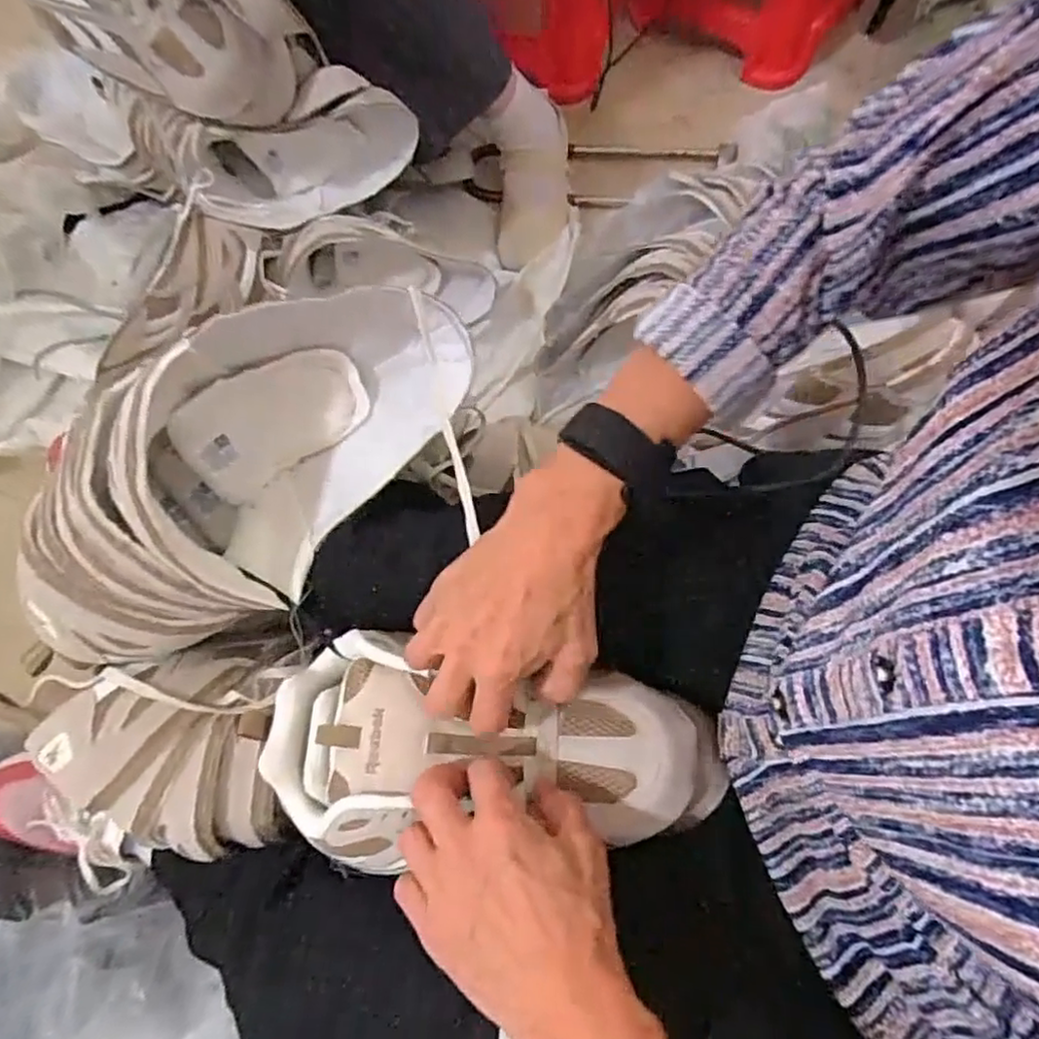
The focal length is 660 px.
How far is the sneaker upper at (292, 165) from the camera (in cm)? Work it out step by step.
Endpoints: (195, 194), (417, 131)
True size ≈ 25.5 cm
Size in pixels = √((417 - 195)² + (194 - 131)²) = 231 px
Distance = focal length × true size / size in pixels = 660 × 25.5 / 231 = 72.9 cm
